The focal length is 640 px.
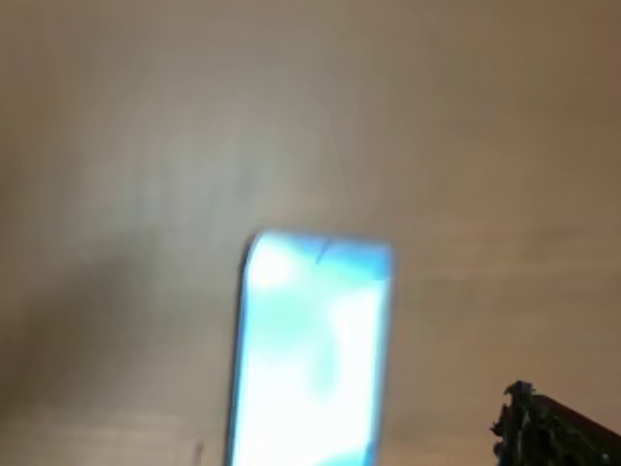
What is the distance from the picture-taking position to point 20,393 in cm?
28.9

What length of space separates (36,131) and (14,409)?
13.3 centimetres

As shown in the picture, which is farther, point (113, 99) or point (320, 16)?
point (320, 16)

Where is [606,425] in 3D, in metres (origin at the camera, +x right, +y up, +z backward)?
(0.165, -0.109, -0.403)

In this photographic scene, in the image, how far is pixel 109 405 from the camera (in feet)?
0.997

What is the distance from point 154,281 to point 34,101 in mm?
105

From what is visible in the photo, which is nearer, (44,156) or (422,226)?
(44,156)

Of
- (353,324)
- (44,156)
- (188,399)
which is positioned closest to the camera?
(44,156)

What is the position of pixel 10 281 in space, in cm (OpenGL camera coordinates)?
(-14.2, -2.3, -28.7)

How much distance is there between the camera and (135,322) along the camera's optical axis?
1.010ft

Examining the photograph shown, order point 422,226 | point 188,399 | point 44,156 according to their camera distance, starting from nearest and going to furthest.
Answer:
point 44,156 → point 188,399 → point 422,226

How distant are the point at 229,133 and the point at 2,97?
0.370 ft

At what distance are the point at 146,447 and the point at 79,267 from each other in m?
0.094

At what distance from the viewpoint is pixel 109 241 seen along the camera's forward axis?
30.3cm

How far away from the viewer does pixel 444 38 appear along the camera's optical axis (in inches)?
14.40

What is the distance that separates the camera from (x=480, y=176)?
374 millimetres

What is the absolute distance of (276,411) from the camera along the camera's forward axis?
1.067ft

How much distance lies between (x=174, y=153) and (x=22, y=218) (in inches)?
3.17

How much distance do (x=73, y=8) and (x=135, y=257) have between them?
12.6 cm

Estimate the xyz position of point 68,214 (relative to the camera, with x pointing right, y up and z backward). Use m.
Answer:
(-0.117, 0.009, -0.296)

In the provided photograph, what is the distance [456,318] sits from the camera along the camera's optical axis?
36.9 cm

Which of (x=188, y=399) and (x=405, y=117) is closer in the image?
(x=188, y=399)

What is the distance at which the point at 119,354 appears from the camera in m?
0.305
